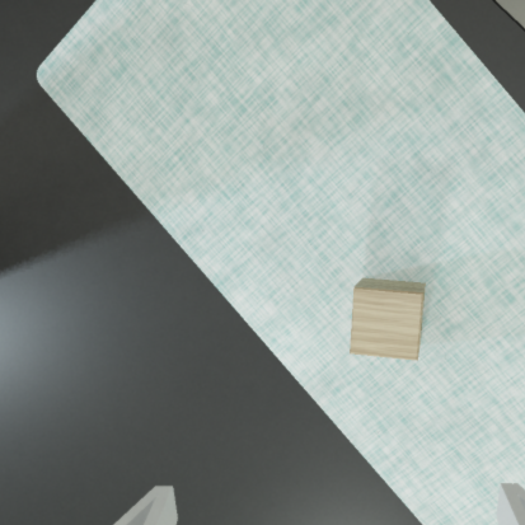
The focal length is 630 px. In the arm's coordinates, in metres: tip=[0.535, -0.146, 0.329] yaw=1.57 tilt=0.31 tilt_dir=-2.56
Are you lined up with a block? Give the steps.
Block: at (387, 318)
Where the gripper would land: (400, 317)
Gap right in the picture ~ -0.009 m
Gap up in the picture ~ 0.000 m
Picture right, in the arm's axes = (cos(yaw), sin(yaw)) = (cos(1.57), sin(1.57)) = (0.001, 1.000)
Picture up, in the arm's axes = (-sin(yaw), cos(yaw)) = (-1.000, 0.001)
Move = gap right * picture right + gap up * picture up = -0.009 * (0.001, 1.000) + 0.000 * (-1.000, 0.001) = (0.000, -0.009) m
Goal = tip + move = (0.535, -0.146) + (0.000, -0.009) = (0.535, -0.155) m
Length of the move = sqrt(0.000**2 + (-0.009)**2) = 0.009 m
Lined up (within 0.02 m)? 0.009 < 0.02, so yes
